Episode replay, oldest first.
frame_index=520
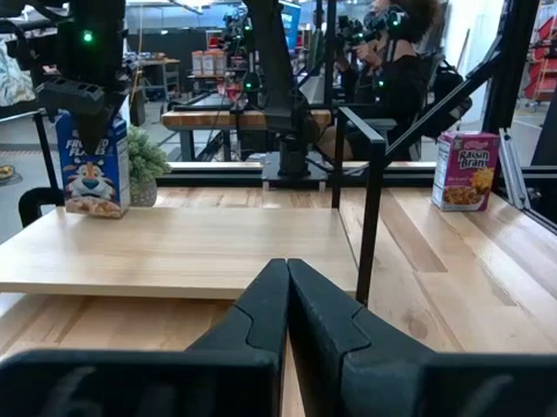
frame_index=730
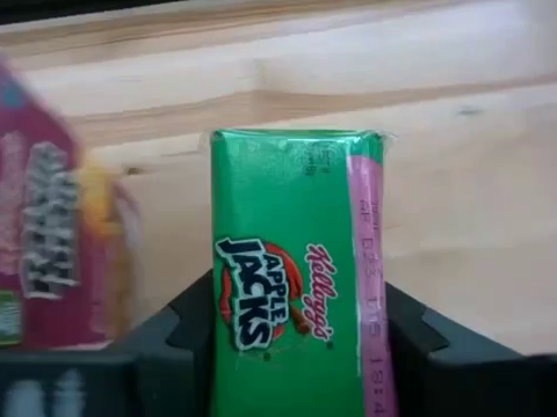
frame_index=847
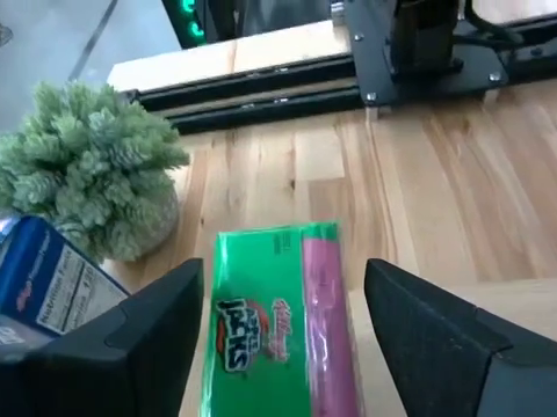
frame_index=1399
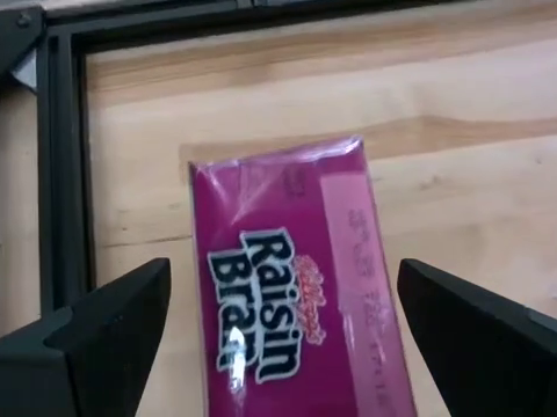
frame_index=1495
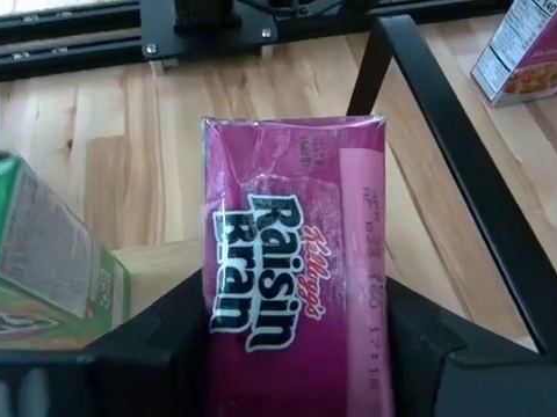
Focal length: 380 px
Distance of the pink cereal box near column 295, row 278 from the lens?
Roughly 75 mm from the viewpoint.

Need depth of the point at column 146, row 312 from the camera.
I'd estimate 69 mm.

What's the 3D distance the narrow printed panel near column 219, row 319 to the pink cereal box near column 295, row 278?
Around 17 mm, point to point.

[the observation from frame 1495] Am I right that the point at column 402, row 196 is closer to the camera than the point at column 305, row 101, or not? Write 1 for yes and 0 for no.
1

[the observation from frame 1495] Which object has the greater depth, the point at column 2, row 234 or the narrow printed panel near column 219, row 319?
The farther one is the point at column 2, row 234.

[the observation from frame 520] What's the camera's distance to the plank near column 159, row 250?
406 mm or so.

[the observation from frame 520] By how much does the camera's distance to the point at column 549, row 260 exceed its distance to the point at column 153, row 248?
Depth difference is 67 mm.

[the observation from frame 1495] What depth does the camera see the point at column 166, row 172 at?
299 mm.

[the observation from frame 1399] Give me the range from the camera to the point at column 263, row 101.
221 mm, roughly.

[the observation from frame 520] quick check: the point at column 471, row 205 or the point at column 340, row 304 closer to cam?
Pretty sure it's the point at column 340, row 304.

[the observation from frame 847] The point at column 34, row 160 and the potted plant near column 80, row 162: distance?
roughly 29 mm

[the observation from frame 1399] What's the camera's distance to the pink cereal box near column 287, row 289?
Its depth is about 80 mm.

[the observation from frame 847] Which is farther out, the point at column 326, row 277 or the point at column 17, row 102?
The point at column 17, row 102 is further.

